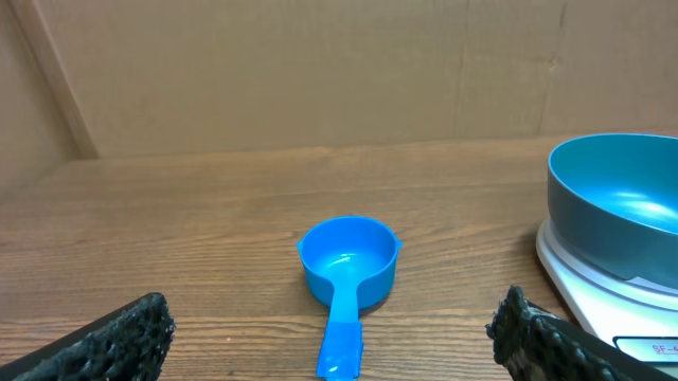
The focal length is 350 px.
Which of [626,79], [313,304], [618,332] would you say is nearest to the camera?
[618,332]

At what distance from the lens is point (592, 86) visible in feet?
1.816

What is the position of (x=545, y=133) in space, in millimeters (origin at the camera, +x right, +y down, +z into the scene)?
(350, -99, 586)

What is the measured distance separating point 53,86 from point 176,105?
0.212 metres

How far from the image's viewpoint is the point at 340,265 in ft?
1.118

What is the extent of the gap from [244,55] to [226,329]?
42.1 centimetres

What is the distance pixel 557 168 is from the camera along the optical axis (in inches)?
12.31

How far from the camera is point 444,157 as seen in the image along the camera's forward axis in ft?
1.769

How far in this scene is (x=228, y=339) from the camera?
0.931 feet

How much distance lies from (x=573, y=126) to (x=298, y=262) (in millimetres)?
535

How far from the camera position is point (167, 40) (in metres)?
0.533

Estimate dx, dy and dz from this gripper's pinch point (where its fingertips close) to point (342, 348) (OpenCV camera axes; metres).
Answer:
(0.002, 0.064, 0.118)

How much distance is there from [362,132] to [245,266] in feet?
1.100

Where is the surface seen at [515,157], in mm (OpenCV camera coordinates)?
(264, -52, 518)

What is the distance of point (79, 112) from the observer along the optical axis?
607 mm

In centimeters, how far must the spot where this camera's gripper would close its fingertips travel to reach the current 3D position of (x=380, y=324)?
20.7

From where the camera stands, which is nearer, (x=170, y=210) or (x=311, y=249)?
(x=311, y=249)

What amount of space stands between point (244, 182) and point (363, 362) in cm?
34.4

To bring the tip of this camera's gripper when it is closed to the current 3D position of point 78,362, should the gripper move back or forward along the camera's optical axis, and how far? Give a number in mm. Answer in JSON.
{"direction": "back", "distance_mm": 31}

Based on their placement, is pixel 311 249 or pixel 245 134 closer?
pixel 311 249

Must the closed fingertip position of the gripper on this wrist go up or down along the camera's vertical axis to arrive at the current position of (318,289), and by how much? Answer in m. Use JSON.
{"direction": "down", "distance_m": 0.048}

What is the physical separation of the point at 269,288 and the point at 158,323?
0.808 ft

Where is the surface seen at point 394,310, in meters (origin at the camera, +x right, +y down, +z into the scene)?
(0.046, 0.102, 0.295)

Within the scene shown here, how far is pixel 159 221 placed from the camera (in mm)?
448

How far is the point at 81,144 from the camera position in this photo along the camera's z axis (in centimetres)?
63.9

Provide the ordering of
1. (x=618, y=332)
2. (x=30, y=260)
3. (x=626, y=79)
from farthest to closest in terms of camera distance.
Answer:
(x=626, y=79) → (x=30, y=260) → (x=618, y=332)

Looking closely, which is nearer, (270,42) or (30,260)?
(30,260)
